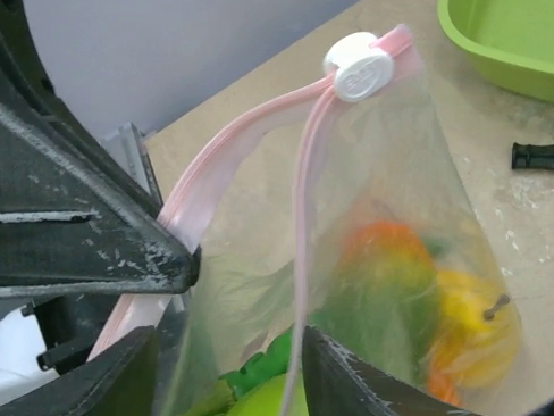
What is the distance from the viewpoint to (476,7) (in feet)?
1.563

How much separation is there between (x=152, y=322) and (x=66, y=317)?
0.240m

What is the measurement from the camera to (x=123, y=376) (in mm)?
93

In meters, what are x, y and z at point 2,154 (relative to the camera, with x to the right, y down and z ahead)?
(-0.082, -0.016, 0.140)

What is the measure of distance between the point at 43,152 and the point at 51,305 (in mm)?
270

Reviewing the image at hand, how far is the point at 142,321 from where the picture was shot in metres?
0.156

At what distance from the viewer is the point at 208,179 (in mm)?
149

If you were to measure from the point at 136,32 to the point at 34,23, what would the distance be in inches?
4.10

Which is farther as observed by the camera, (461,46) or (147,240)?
(461,46)

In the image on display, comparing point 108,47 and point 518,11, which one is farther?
point 108,47

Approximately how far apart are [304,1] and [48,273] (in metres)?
0.509

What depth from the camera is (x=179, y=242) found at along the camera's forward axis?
14.8cm

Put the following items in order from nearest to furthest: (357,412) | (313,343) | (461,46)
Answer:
(357,412), (313,343), (461,46)

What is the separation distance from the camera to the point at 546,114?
438 millimetres

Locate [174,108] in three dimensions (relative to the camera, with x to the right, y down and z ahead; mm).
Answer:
(-134, -128, 629)

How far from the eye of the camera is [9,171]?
14.1cm

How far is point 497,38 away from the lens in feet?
1.570

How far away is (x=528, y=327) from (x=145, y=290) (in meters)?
0.333

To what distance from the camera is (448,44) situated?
499mm

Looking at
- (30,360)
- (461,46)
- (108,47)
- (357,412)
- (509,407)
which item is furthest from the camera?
(108,47)

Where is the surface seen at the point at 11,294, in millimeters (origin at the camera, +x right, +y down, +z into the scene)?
(-80, 26, 141)

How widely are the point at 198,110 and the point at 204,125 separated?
0.026 metres

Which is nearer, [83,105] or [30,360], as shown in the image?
[30,360]
